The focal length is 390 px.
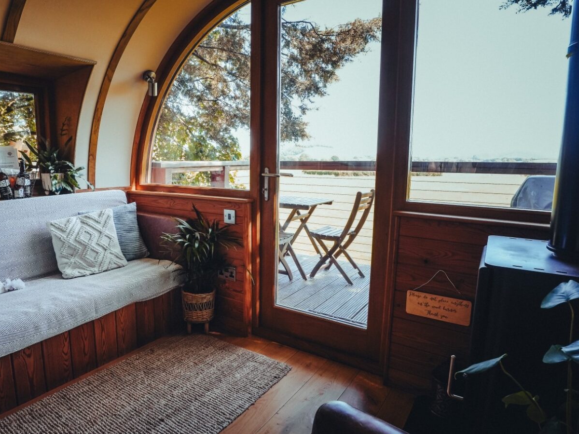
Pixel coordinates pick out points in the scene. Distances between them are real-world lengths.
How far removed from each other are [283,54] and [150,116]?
129cm

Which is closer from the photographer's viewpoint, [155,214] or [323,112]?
[323,112]

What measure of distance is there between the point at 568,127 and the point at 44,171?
9.85ft

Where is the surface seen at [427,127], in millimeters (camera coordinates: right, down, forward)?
(686, -450, 2018)

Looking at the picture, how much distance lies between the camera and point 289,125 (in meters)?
2.42

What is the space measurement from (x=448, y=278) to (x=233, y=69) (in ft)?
6.12

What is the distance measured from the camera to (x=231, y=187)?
2703 mm

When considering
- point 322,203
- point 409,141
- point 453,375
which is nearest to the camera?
point 453,375

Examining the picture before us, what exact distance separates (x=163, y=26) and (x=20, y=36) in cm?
93

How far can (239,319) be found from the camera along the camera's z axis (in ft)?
8.61

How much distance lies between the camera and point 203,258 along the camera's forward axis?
247 centimetres

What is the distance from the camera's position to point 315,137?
2.36 meters

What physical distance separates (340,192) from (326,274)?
569 millimetres

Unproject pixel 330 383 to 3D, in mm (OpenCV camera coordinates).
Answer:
(214, 898, 2116)

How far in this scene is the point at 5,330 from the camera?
164 centimetres

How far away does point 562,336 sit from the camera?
117 centimetres

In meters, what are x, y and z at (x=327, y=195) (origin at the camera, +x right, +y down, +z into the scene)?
(0.23, -0.13, 2.41)

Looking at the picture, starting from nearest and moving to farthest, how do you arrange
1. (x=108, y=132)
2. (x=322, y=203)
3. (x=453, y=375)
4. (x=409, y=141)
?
(x=453, y=375)
(x=409, y=141)
(x=322, y=203)
(x=108, y=132)

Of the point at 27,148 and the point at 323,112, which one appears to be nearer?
the point at 323,112

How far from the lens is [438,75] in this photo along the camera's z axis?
197 centimetres

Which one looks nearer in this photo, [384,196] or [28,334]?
[28,334]

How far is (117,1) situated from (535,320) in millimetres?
2702

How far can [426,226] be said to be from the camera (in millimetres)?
1964
